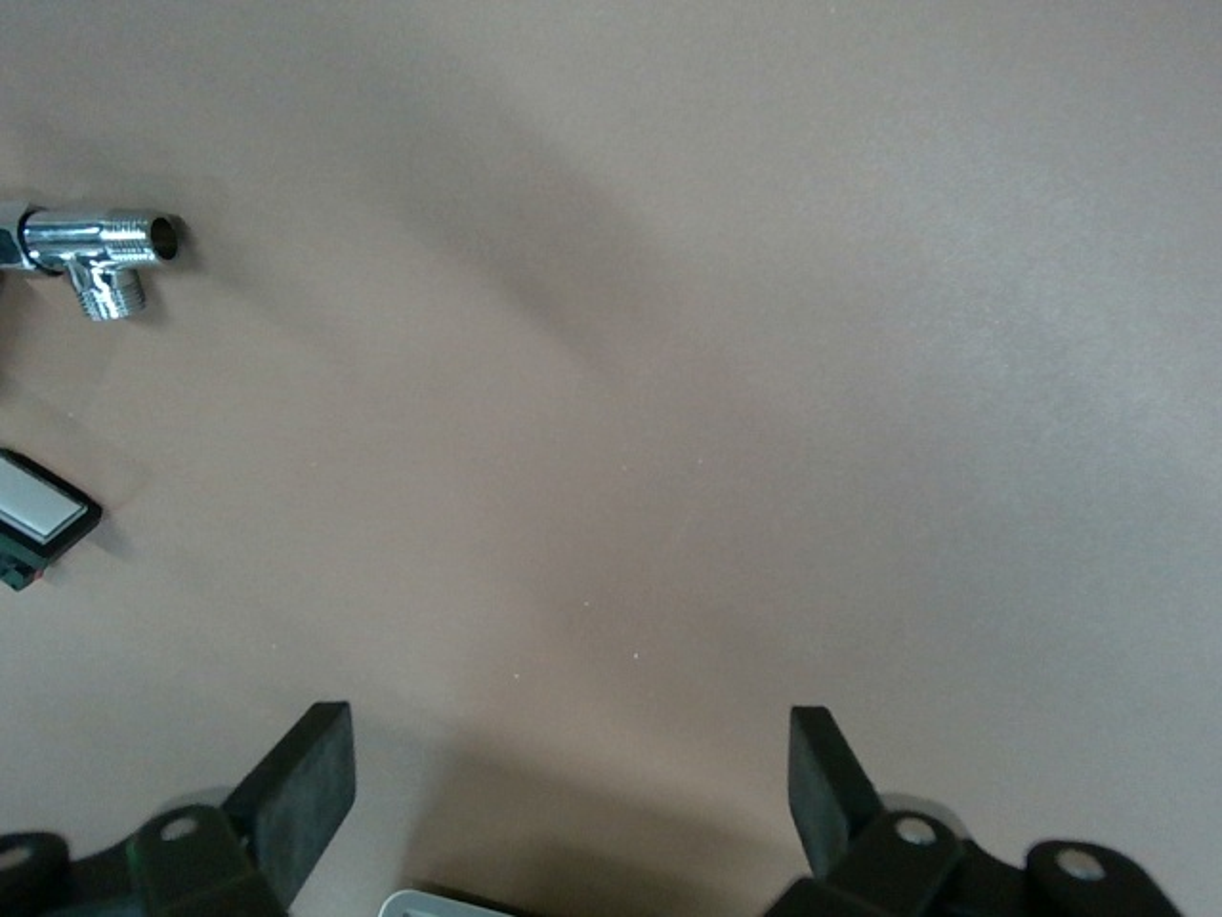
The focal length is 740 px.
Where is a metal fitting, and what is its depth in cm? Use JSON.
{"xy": [96, 247], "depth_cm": 25.1}
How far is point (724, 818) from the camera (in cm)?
38.4
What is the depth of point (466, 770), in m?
0.39
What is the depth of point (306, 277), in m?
0.27
